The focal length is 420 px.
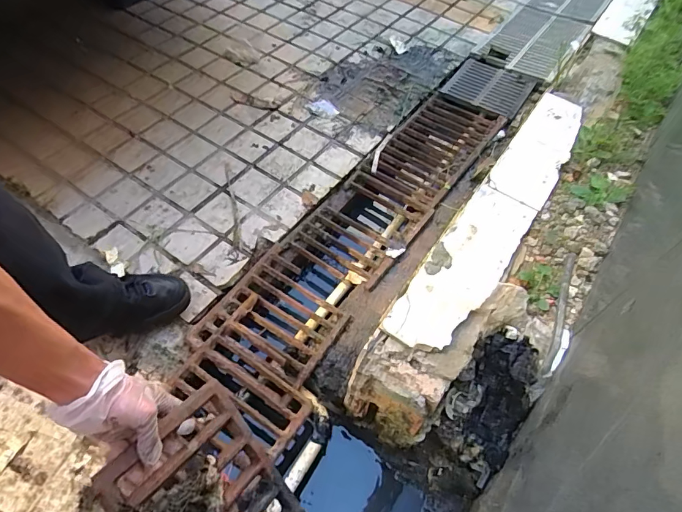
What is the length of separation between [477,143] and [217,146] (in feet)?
2.516

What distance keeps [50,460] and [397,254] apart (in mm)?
765

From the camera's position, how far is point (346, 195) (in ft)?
3.722

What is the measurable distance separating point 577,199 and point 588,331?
0.943 feet

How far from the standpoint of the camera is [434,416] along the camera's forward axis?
0.701 m

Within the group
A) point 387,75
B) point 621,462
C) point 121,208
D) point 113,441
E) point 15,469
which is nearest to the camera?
point 113,441

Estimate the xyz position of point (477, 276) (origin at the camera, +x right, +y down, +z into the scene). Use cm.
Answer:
(23.7, 3.6, 73.0)

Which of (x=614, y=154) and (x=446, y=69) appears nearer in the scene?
(x=614, y=154)

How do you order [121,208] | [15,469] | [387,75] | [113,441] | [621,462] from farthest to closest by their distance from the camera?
[387,75] → [121,208] → [15,469] → [621,462] → [113,441]

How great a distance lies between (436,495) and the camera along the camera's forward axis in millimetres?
768

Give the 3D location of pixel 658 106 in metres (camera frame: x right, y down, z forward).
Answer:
(0.767, -0.360, 1.017)

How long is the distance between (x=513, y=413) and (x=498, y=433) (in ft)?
0.138

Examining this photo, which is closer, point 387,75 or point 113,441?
point 113,441

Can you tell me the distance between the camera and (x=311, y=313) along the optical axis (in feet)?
2.984

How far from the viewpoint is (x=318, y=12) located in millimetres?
1753

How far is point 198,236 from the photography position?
1.004 metres

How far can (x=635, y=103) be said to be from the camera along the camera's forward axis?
40.87 inches

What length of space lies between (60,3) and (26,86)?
0.573 meters

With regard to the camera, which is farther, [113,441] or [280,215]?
[280,215]

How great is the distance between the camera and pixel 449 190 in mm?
1149

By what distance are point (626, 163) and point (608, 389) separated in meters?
0.547

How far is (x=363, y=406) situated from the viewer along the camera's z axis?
75.4 centimetres

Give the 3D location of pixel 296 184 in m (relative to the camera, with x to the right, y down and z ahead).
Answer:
(-0.121, -0.193, 1.130)
